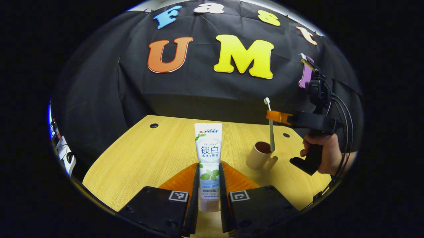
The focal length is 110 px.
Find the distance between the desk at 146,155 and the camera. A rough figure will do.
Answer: Looks like 33 centimetres.
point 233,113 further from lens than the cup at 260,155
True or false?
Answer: True
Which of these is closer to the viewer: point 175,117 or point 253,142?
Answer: It looks like point 253,142 is nearer.
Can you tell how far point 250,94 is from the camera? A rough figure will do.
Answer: Roughly 58 centimetres.
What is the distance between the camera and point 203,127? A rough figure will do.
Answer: 14 centimetres, roughly.
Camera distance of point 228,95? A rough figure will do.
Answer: Approximately 59 centimetres.
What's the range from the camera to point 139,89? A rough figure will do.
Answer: 55 centimetres or so.
